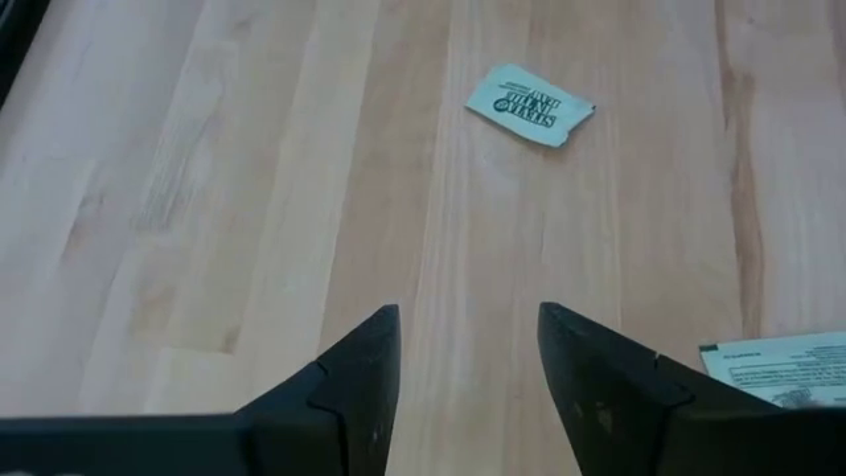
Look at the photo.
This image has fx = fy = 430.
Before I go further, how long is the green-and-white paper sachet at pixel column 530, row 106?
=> 56 millimeters
